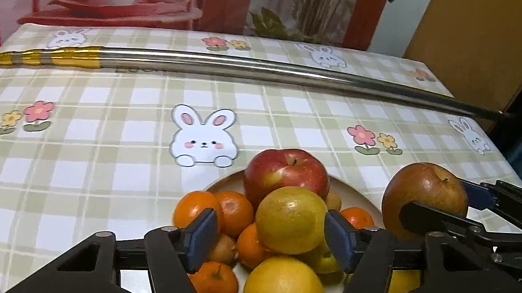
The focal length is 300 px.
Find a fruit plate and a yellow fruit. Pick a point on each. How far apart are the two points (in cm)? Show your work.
Fruit plate: pixel (355, 193), depth: about 27.0 cm
Yellow fruit: pixel (291, 219), depth: about 17.5 cm
Offset across the image: about 6.8 cm
Depth offset = 27.0 - 17.5 = 9.5 cm
Straight-line distance = sqrt(offset across the image^2 + depth offset^2) = sqrt(6.8^2 + 9.5^2) = 11.7 cm
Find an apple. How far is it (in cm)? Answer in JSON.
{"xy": [423, 189], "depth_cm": 17.5}
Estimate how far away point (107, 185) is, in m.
0.233
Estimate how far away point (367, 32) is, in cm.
80.5
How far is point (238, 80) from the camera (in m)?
0.397
